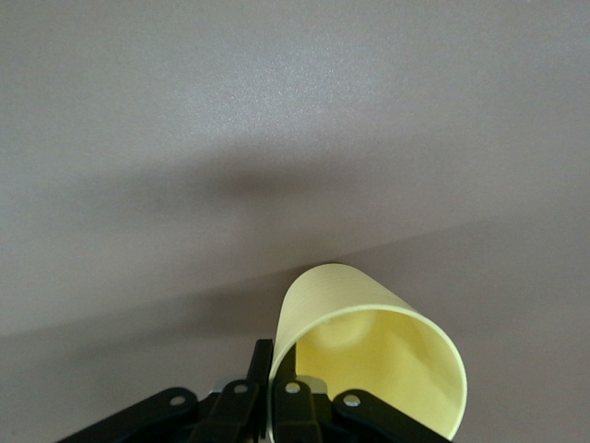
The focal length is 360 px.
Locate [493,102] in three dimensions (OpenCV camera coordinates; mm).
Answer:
(108, -68, 195)

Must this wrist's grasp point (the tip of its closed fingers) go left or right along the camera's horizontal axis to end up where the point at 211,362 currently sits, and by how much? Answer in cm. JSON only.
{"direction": "left", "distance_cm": 4.2}

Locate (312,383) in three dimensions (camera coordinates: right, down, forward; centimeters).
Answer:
(0.5, 5.8, 13.0)

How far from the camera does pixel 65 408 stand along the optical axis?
21.6 cm

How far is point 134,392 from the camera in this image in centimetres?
21.7

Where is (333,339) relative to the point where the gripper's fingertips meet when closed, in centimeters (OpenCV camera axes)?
(3.2, 0.7, 5.3)

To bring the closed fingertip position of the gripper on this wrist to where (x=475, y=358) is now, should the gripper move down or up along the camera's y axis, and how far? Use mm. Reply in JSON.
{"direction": "down", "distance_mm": 25}

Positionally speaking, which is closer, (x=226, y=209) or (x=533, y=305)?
(x=226, y=209)

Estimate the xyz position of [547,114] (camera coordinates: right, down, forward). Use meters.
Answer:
(0.140, -0.062, 0.199)

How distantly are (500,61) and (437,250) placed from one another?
0.109 metres

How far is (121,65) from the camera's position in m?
0.176

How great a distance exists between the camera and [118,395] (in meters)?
0.217

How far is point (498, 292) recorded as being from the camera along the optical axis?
22.2cm

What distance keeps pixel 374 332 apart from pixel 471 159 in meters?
0.114

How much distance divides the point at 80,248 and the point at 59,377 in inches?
3.26

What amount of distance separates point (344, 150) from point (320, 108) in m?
0.026

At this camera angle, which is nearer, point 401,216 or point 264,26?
point 264,26

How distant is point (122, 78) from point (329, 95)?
0.105m

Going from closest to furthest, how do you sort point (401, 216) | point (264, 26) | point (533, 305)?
point (264, 26) → point (401, 216) → point (533, 305)

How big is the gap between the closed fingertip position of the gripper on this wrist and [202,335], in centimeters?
6.7

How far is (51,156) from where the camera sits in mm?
183

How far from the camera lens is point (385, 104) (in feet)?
0.627

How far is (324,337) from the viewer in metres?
0.217

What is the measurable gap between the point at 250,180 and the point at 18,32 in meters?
0.129

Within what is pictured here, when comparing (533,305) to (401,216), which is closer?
(401,216)

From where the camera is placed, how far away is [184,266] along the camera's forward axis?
0.663ft

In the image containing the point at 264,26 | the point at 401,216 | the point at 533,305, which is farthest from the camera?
the point at 533,305
